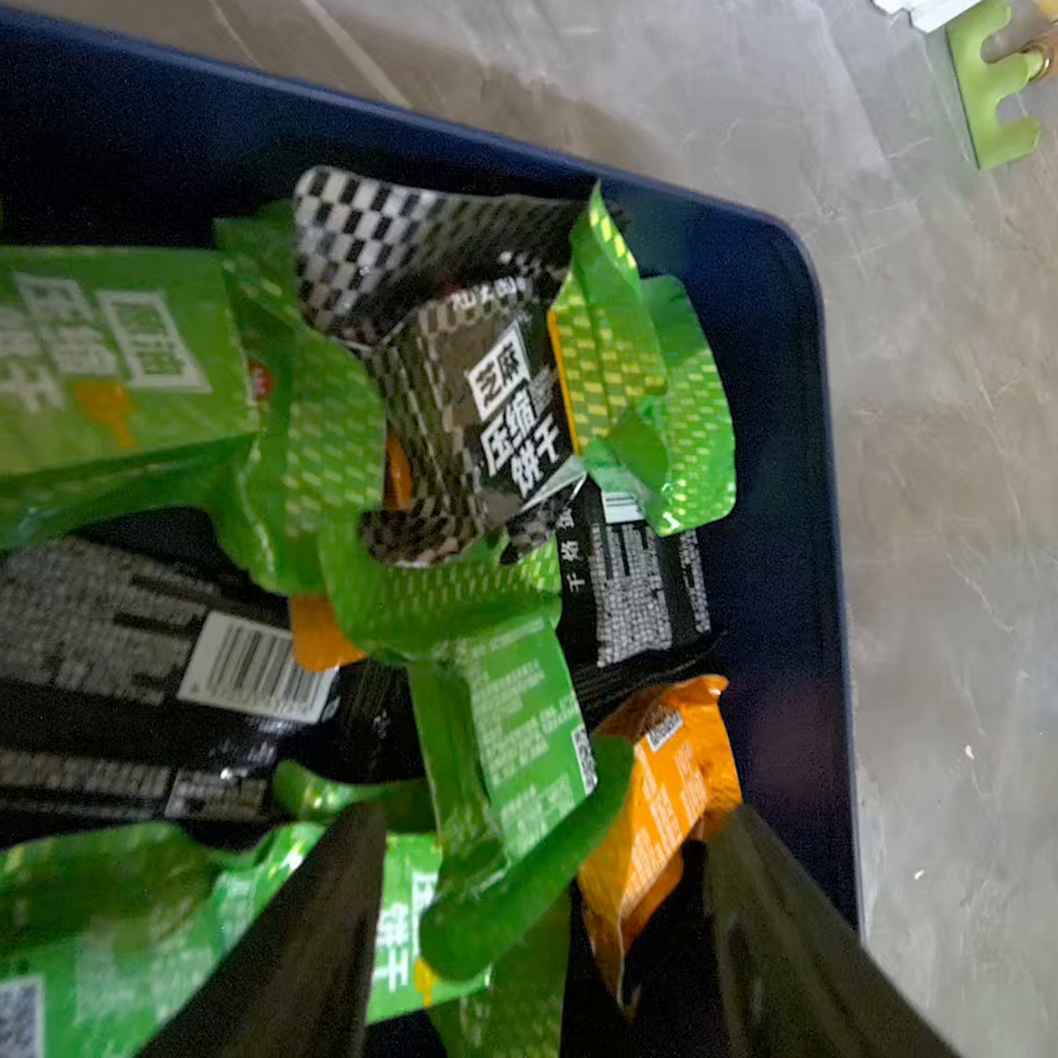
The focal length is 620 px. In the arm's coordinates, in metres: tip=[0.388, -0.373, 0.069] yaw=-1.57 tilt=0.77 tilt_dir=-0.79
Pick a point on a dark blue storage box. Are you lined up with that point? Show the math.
Dark blue storage box: pixel (818, 412)
Spot straight below the gripper: (451, 774)
Error right in the picture ≈ 0.092 m
Error up in the picture ≈ 0.071 m
Picture right, in the arm's axes = (cos(yaw), sin(yaw)) = (cos(-1.57), sin(-1.57)) = (0.001, -1.000)
Picture up, in the arm's axes = (-sin(yaw), cos(yaw)) = (1.000, 0.001)
Move = error right × picture right + error up × picture up = 0.092 × (0.001, -1.000) + 0.071 × (1.000, 0.001) = (0.071, -0.092) m
Goal = tip + move = (0.388, -0.373) + (0.071, -0.092) = (0.459, -0.465) m
Distance to move = √(0.071² + (-0.092)²) = 0.116 m
Lined up (within 0.02 m)? 0.116 ≥ 0.02, so no
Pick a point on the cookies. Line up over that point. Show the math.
Cookies: pixel (318, 490)
Spot straight below the gripper: (451, 774)
Error right in the picture ≈ -0.025 m
Error up in the picture ≈ 0.051 m
Picture right, in the arm's axes = (cos(yaw), sin(yaw)) = (cos(-1.57), sin(-1.57)) = (0.001, -1.000)
Picture up, in the arm's axes = (-sin(yaw), cos(yaw)) = (1.000, 0.001)
Move = error right × picture right + error up × picture up = -0.025 × (0.001, -1.000) + 0.051 × (1.000, 0.001) = (0.051, 0.025) m
Goal = tip + move = (0.388, -0.373) + (0.051, 0.025) = (0.439, -0.348) m
Distance to move = √(0.051² + 0.025²) = 0.057 m
Lined up before the move (within 0.02 m)? 0.057 ≥ 0.02, so no
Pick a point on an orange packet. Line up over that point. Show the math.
Orange packet: pixel (673, 795)
Spot straight below the gripper: (451, 774)
Error right in the picture ≈ 0.073 m
Error up in the picture ≈ -0.026 m
Picture right, in the arm's axes = (cos(yaw), sin(yaw)) = (cos(-1.57), sin(-1.57)) = (0.001, -1.000)
Picture up, in the arm's axes = (-sin(yaw), cos(yaw)) = (1.000, 0.001)
Move = error right × picture right + error up × picture up = 0.073 × (0.001, -1.000) + (-0.026) × (1.000, 0.001) = (-0.026, -0.073) m
Goal = tip + move = (0.388, -0.373) + (-0.026, -0.073) = (0.362, -0.446) m
Distance to move = √((-0.026)² + (-0.073)²) = 0.077 m
Lined up before the move (within 0.02 m)? 0.077 ≥ 0.02, so no
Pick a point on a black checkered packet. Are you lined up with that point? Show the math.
Black checkered packet: pixel (490, 412)
Spot straight below the gripper: (451, 774)
Error right in the picture ≈ 0.005 m
Error up in the picture ≈ 0.065 m
Picture right, in the arm's axes = (cos(yaw), sin(yaw)) = (cos(-1.57), sin(-1.57)) = (0.001, -1.000)
Picture up, in the arm's axes = (-sin(yaw), cos(yaw)) = (1.000, 0.001)
Move = error right × picture right + error up × picture up = 0.005 × (0.001, -1.000) + 0.065 × (1.000, 0.001) = (0.065, -0.005) m
Goal = tip + move = (0.388, -0.373) + (0.065, -0.005) = (0.453, -0.378) m
Distance to move = √(0.065² + (-0.005)²) = 0.065 m
Lined up (within 0.02 m)? 0.065 ≥ 0.02, so no
